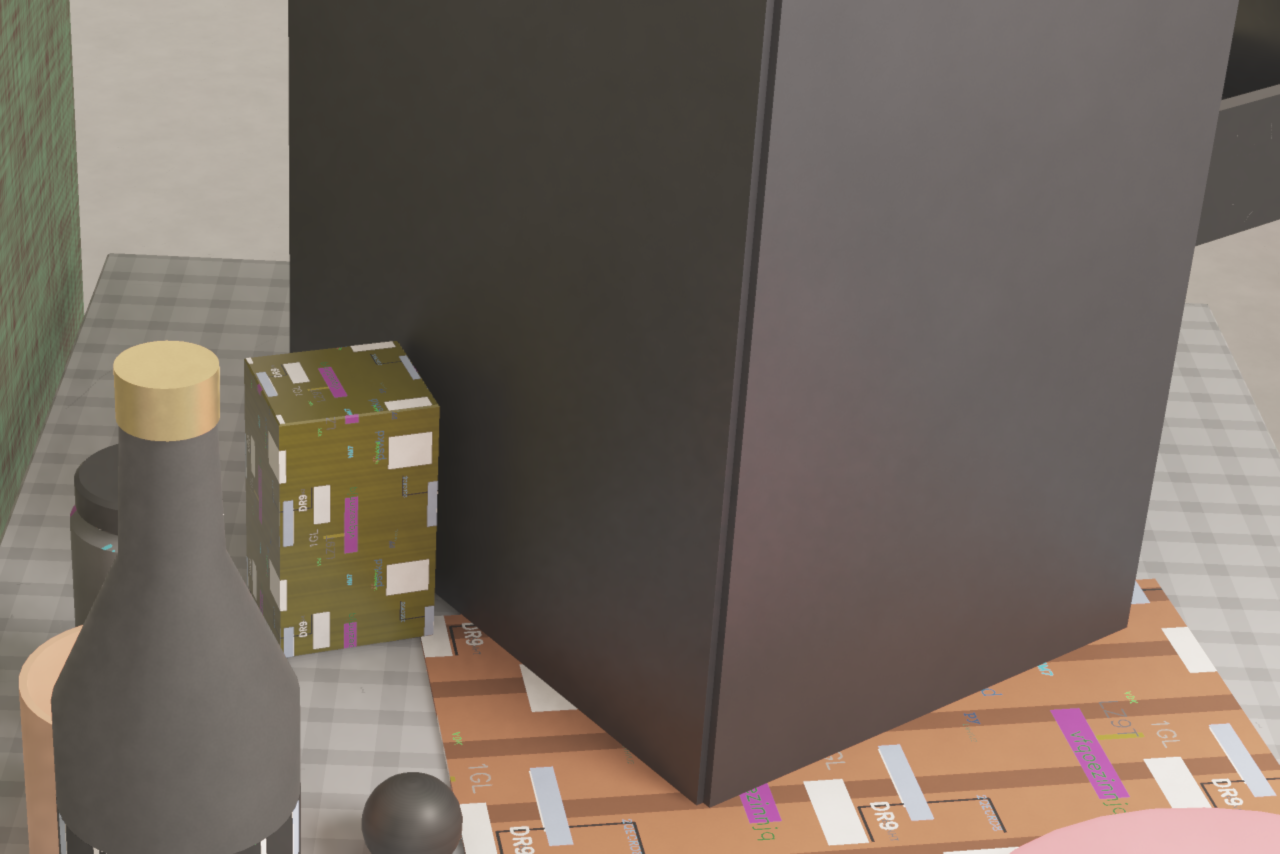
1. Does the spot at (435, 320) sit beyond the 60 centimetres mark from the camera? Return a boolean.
true
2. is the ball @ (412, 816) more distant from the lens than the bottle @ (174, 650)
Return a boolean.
true
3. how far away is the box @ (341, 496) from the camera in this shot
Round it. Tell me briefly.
Depth: 112 centimetres.
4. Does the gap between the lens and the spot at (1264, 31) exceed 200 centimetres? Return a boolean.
false
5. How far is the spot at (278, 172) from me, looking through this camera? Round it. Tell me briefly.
I'd say 328 centimetres.
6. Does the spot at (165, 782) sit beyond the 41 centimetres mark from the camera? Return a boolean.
true
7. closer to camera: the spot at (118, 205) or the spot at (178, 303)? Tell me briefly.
The spot at (178, 303) is the nearer one.
